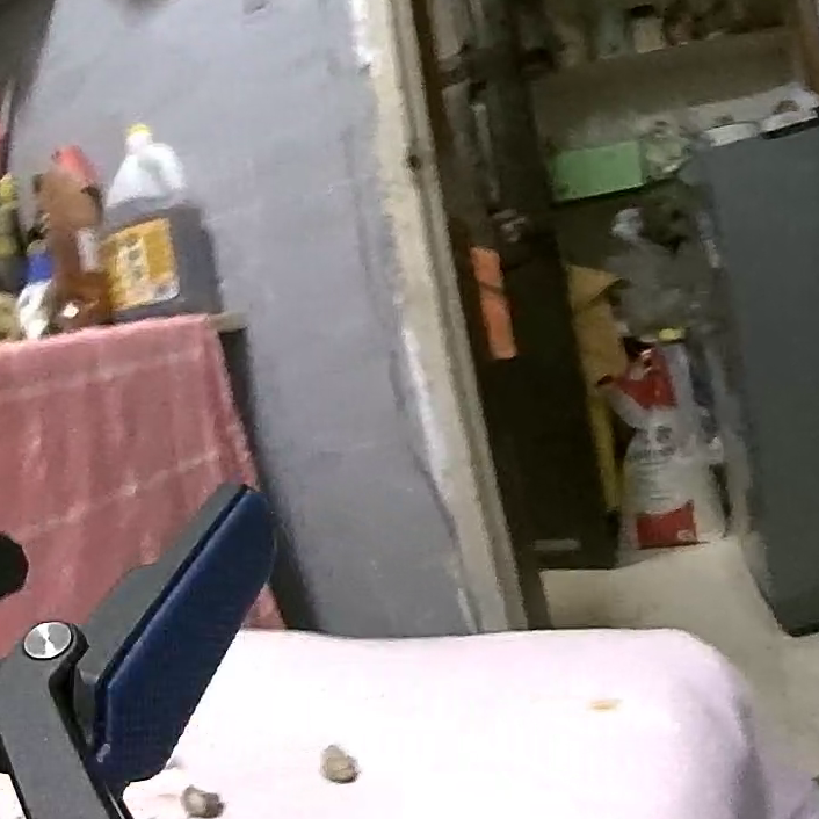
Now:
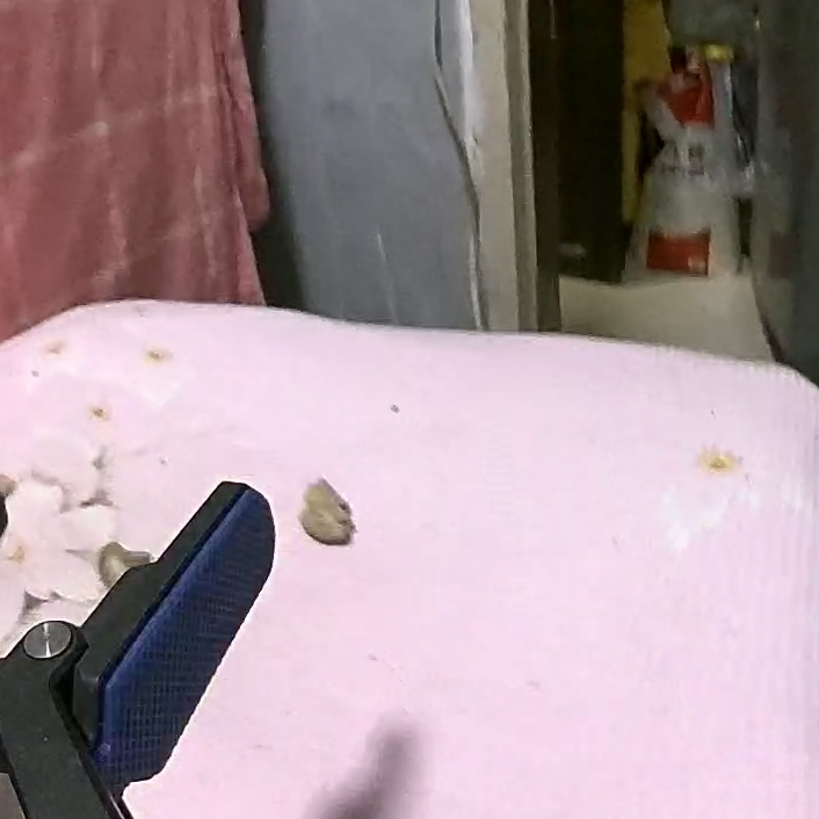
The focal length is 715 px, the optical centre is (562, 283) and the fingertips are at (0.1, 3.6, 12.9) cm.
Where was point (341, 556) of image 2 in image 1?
[349, 788]
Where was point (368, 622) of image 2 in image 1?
out of view
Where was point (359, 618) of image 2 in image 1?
out of view
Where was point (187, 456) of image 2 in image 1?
[230, 737]
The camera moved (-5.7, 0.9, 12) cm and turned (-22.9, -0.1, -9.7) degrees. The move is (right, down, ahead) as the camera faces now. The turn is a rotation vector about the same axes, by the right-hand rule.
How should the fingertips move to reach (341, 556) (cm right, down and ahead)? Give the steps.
Match in image 1: (349, 788)
Lens distortion: too large to triangulate
Depth: about 20.9 cm
Right of the camera: about -7.1 cm
Down from the camera: about 8.7 cm
From the fingertips = (right, down, depth) - fingertips = (-7.1, 8.7, 20.9) - (0.1, 3.6, 12.9) = (-7.2, 5.1, 8.0) cm
If I closed now, would that point be between the fingertips? no
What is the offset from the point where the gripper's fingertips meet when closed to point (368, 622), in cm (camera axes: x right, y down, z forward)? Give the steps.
Match in image 1: out of view, so can't triangulate
Depth: about 18.4 cm
Right of the camera: about -5.6 cm
Down from the camera: about 9.8 cm
From the fingertips = (right, down, depth) - fingertips = (-5.6, 9.8, 18.4) - (0.1, 3.6, 12.9) = (-5.7, 6.2, 5.5) cm
If I closed now, would that point be between the fingertips? no
